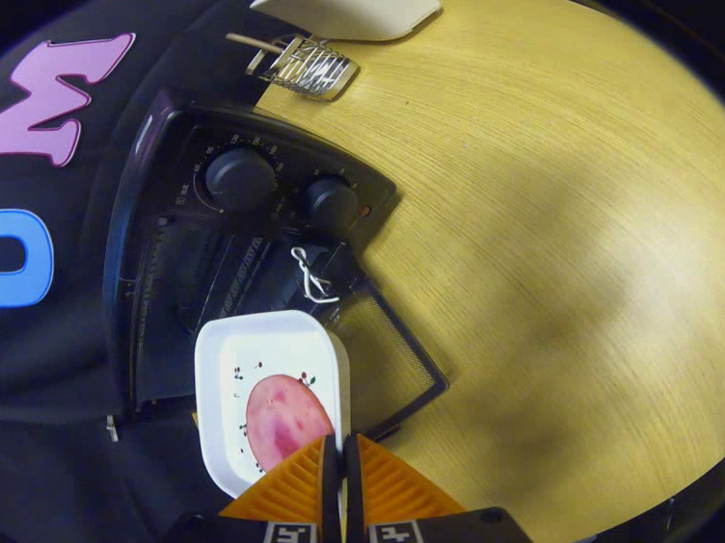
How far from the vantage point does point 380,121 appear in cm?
28.5

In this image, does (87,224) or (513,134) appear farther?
(87,224)

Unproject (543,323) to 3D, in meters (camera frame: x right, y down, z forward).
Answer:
(0.121, 0.035, 0.184)

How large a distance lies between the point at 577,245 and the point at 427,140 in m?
0.16

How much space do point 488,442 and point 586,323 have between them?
124 mm

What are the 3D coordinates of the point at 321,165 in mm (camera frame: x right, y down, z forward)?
(-24, -77, 187)

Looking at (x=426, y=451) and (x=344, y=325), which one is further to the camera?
(x=344, y=325)

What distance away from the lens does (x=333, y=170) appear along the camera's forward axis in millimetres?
195

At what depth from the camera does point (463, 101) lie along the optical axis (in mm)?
228

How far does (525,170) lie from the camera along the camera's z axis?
196 mm

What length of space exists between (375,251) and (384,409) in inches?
6.28

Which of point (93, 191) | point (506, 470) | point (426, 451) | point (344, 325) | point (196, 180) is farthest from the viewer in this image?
point (93, 191)

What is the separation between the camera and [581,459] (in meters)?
0.14

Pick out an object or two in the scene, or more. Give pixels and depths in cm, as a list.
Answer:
- pale wooden bench [587,242]: 16.7 cm

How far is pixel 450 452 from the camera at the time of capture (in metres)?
0.21

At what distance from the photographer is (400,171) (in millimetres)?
268

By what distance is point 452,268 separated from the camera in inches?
9.15

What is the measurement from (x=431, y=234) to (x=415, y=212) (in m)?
0.03
